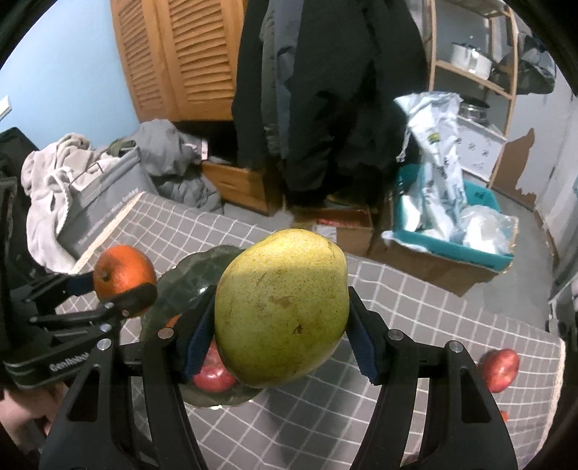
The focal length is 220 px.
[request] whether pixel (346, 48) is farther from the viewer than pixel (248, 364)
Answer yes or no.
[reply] yes
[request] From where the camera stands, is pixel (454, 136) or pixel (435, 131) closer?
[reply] Should be pixel (435, 131).
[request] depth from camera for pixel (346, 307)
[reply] Around 8.8 cm.
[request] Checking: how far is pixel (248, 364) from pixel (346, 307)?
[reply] About 4.7 cm, straight-line.
